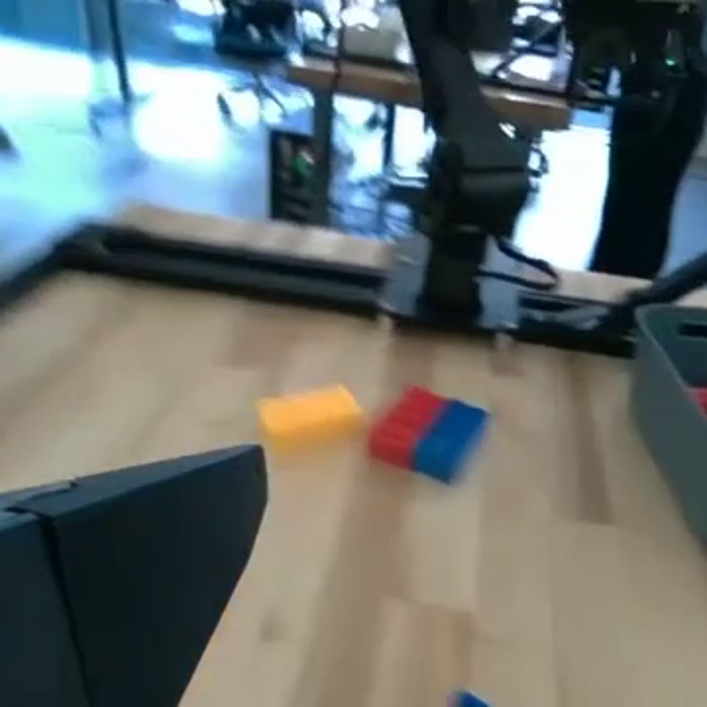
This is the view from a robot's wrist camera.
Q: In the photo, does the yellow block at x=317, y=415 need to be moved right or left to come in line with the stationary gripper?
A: right
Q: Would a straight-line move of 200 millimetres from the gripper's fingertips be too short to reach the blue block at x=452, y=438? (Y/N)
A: Y
